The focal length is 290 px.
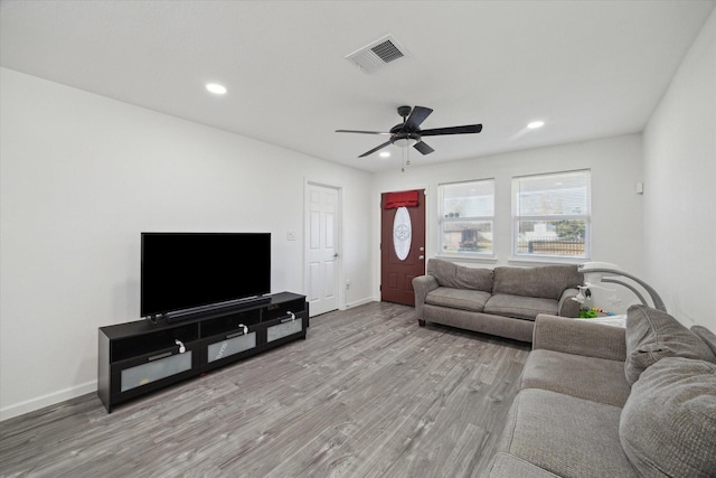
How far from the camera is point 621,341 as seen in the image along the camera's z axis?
1926 mm

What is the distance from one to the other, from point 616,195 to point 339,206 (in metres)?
3.91

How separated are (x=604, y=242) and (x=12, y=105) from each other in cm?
612

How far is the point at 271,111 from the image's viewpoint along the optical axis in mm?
2963

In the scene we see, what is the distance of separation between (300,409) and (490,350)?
226 cm

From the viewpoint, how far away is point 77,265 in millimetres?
2479

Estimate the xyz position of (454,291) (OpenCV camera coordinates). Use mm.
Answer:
(1410, 766, 4242)

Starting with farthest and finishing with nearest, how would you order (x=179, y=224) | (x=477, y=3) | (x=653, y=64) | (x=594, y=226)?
(x=594, y=226)
(x=179, y=224)
(x=653, y=64)
(x=477, y=3)

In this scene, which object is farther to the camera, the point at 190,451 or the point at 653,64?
the point at 653,64

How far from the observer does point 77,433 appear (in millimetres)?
1989

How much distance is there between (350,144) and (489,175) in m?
2.27

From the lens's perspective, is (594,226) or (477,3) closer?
(477,3)

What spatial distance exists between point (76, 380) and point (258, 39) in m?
3.08

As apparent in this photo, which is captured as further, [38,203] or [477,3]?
[38,203]

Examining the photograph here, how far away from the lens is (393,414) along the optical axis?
2.17 metres

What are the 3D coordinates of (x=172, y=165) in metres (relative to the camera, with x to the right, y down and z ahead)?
(-1.96, -0.78, 3.08)

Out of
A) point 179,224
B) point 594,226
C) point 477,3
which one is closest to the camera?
point 477,3

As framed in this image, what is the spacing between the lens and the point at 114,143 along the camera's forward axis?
8.81 feet

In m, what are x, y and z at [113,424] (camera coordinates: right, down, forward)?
(-1.75, 1.33, 2.08)

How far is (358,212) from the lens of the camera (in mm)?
5523

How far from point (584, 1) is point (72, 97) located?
375 cm

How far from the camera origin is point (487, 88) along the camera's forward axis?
2.52 meters

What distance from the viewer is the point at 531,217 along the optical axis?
4277mm
